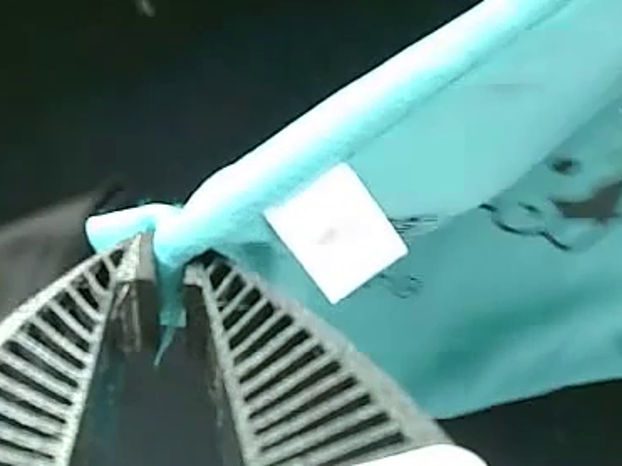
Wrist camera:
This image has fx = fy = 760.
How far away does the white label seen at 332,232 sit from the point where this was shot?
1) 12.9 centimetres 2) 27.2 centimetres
1
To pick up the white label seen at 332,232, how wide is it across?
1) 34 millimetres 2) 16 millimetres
2
